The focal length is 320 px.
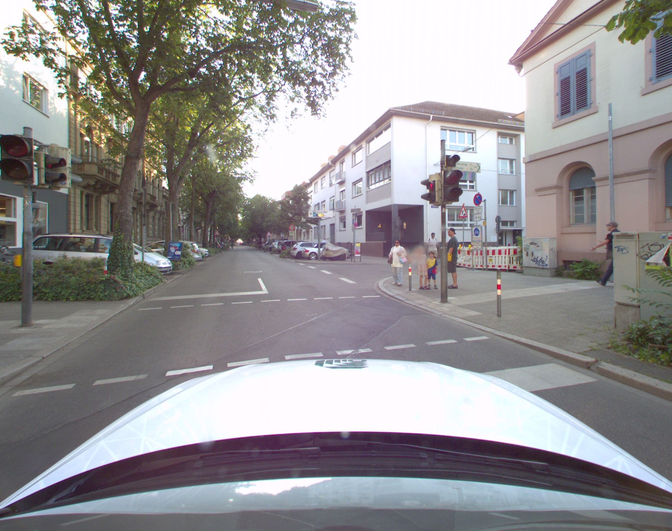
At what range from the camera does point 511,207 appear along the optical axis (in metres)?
26.2

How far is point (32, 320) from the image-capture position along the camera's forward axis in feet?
18.6

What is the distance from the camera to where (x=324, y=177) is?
137 feet

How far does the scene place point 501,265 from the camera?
46.7 feet

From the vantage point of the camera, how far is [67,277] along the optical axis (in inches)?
314

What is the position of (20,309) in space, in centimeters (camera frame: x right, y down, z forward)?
(-657, 88, 672)

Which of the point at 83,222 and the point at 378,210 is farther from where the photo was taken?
the point at 378,210

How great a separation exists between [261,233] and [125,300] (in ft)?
188

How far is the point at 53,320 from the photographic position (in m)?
6.08

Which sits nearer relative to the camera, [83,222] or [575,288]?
[575,288]

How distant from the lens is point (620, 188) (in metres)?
9.39

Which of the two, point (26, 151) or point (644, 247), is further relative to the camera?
point (26, 151)

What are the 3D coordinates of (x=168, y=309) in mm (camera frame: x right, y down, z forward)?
(-3786, 964, 7268)

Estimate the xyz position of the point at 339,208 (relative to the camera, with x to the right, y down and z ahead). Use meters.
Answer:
(0.36, -6.41, 35.55)

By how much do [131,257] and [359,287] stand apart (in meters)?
6.90

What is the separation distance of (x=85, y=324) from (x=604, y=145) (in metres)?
14.4

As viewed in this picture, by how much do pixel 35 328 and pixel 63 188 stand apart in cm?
250

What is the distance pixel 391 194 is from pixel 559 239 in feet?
43.1

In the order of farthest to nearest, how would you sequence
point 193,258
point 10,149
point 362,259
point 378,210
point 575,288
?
point 378,210
point 362,259
point 193,258
point 575,288
point 10,149

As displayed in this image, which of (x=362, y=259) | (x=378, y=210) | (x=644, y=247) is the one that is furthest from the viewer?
(x=378, y=210)

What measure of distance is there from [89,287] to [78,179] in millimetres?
3063

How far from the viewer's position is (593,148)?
32.8 ft

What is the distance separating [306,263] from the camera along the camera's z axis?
70.3ft
